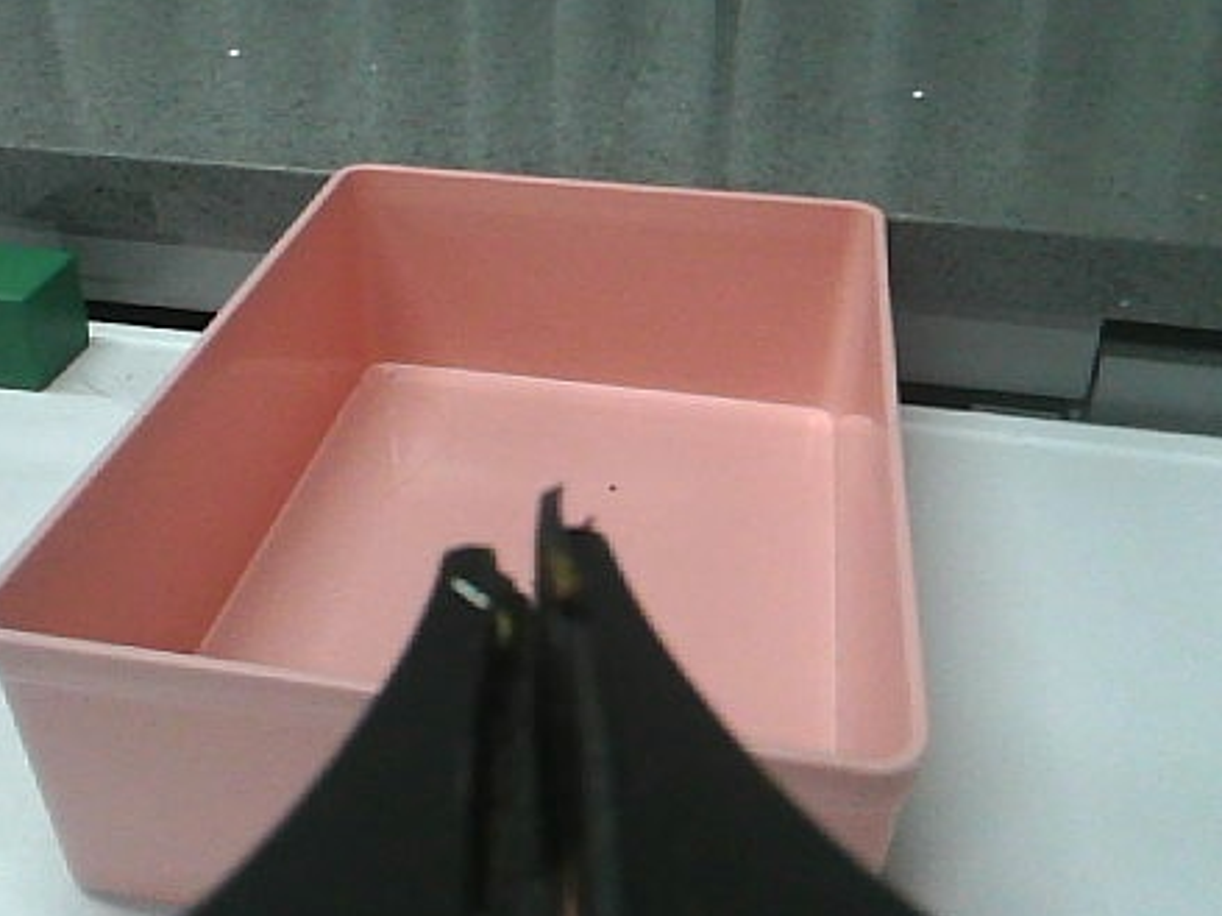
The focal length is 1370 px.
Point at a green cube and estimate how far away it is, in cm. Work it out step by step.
Pixel: (6, 310)
Opposite edges: (9, 246), (9, 385)
Size in pixels = 385 - 246 = 139 px
Actual size ~ 6.7 cm
Distance = focal length * actual size / size in pixels = 1370 * 6.7 / 139 = 66.0 cm
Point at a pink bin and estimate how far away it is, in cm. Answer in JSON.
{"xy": [452, 343], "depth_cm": 63.8}
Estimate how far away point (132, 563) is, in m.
0.429
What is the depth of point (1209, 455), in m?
0.593
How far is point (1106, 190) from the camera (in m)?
0.615
